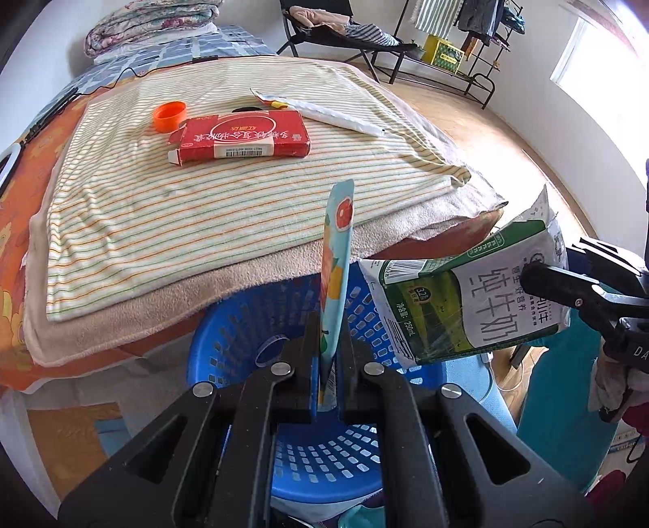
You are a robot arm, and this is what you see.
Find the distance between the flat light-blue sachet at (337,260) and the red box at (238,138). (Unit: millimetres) Around 194 millimetres, point to point.
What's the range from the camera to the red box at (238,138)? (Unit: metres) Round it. Maybe 0.22 metres.
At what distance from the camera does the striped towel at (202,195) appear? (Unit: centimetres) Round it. Depth: 20 centimetres.
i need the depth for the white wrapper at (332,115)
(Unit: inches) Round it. Maybe 12 inches.
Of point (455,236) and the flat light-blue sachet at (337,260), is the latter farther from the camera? No
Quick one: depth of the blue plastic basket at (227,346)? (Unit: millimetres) Somewhere near 259 millimetres.
